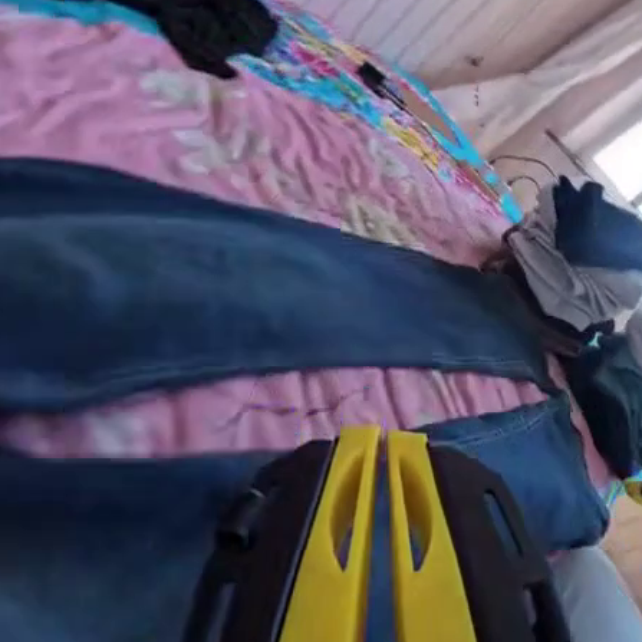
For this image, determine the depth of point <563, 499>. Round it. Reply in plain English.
Looks like 0.51 metres.
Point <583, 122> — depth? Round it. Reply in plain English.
The camera is 2.04 metres from point <583, 122>.
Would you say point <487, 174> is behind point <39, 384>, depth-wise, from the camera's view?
Yes
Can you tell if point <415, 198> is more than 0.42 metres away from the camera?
Yes
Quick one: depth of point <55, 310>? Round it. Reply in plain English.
Approximately 0.26 metres.
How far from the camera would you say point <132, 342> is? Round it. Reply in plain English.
The camera is 0.30 metres from point <132, 342>.
